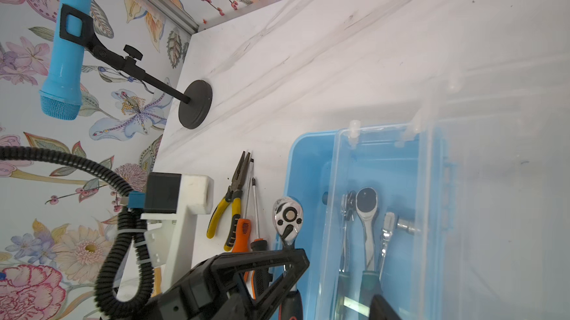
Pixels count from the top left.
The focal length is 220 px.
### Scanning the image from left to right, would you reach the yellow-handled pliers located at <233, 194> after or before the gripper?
Before

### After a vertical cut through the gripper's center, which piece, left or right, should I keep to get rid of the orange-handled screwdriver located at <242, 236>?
Right

